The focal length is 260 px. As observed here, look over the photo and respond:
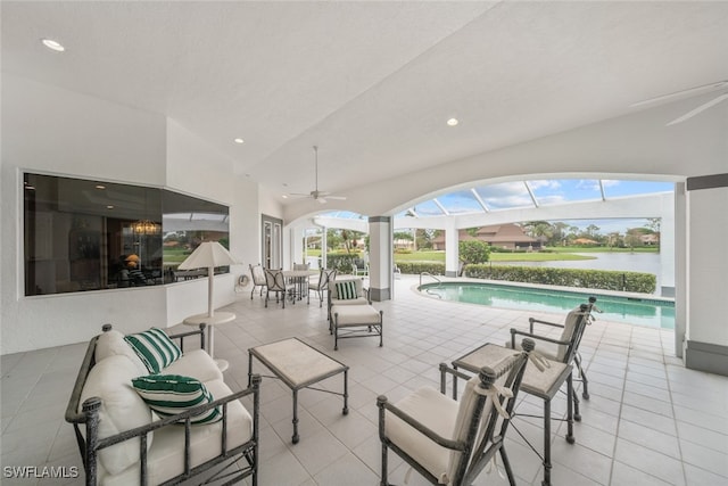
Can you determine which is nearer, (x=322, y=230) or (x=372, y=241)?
(x=372, y=241)

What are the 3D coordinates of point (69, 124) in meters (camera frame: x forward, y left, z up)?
(3.56, 4.04, 1.63)

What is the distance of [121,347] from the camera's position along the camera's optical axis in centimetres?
166

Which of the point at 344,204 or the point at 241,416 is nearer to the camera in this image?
the point at 241,416

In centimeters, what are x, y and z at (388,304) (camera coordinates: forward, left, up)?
(658, -62, -156)

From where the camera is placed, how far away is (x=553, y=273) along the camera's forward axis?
993cm

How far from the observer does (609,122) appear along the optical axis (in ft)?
12.4

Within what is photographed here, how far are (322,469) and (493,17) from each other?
147 inches

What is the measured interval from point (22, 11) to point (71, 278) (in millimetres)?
3118

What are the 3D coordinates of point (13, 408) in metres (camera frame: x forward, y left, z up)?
(2.30, 3.11, -1.46)

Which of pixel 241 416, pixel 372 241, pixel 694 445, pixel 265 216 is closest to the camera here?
pixel 241 416

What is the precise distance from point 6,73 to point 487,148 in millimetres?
6953

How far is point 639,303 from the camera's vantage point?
7520 mm

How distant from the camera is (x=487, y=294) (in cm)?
924

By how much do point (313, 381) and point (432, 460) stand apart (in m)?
1.12

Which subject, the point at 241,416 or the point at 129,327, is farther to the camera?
the point at 129,327

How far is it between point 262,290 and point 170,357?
207 inches

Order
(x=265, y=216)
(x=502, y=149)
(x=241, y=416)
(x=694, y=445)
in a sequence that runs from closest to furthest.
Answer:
(x=241, y=416), (x=694, y=445), (x=502, y=149), (x=265, y=216)

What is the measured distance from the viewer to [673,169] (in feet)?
10.8

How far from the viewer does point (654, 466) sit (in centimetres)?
177

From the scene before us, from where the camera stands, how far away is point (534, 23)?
2.27 metres

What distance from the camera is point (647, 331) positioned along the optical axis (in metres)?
4.38

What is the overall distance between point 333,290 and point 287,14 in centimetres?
375
